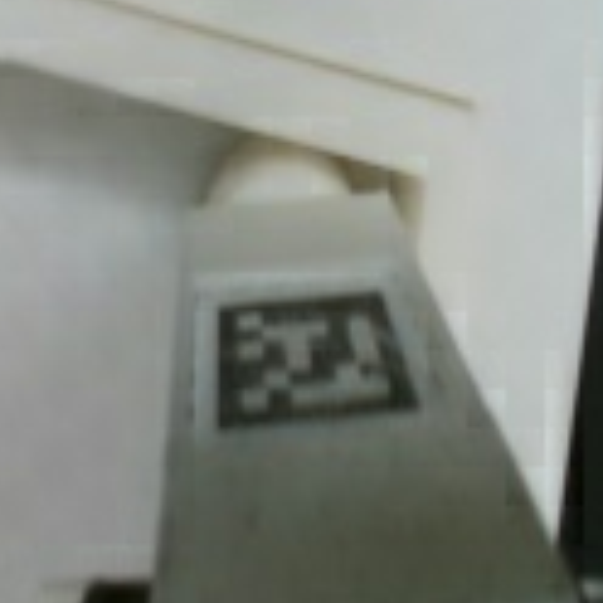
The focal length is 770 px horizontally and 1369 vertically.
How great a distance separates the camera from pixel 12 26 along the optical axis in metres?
0.112

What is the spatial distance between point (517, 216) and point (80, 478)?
88 mm

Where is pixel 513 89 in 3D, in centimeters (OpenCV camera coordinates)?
(3.2, -1.8, 11.5)

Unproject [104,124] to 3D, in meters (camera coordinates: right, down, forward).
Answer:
(-0.037, -0.019, 0.141)

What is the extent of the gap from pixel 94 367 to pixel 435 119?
0.072m

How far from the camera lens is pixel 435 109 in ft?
0.378

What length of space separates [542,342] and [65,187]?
8.6cm

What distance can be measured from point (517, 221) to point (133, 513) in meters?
0.081

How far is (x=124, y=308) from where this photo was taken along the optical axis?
0.146m

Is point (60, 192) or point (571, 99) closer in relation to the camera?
point (571, 99)

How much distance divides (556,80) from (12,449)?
0.350ft

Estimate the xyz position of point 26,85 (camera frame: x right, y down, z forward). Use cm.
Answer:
(-5.1, -2.2, 13.9)

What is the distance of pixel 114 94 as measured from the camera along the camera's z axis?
14.0 centimetres

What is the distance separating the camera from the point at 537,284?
11.9cm

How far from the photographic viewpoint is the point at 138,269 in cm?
14.5

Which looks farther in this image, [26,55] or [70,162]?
[70,162]

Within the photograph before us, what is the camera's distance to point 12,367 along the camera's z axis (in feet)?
0.483

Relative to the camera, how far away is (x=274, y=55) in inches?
4.47

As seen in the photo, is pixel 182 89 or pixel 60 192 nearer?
pixel 182 89

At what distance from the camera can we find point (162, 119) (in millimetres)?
141

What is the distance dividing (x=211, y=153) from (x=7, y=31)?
0.041m
